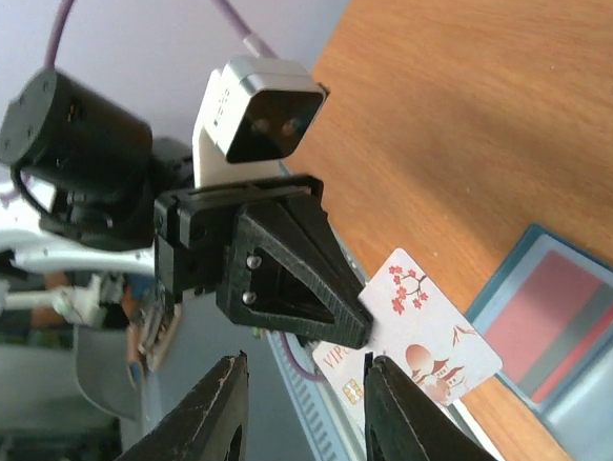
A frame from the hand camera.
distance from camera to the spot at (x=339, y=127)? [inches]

20.6 inches

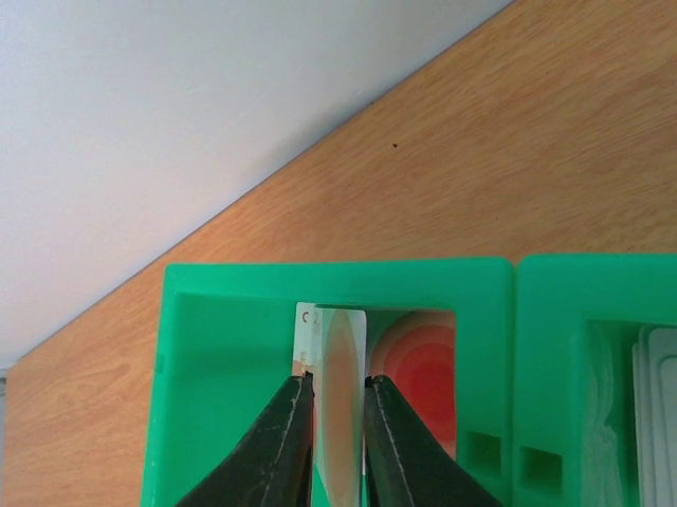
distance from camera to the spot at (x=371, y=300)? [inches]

3.6 inches

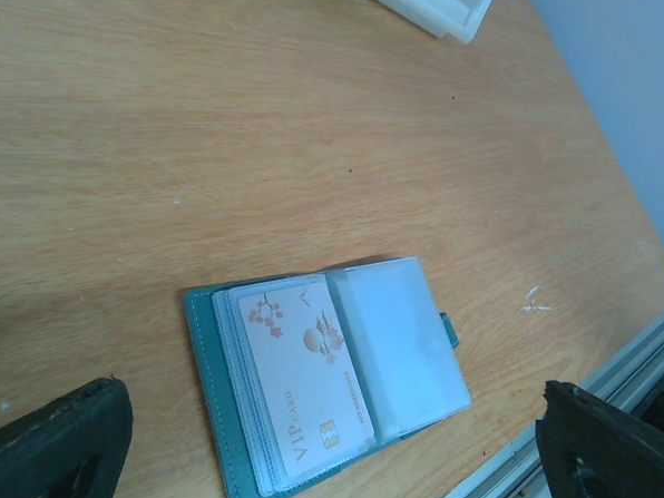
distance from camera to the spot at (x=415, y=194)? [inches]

13.2 inches

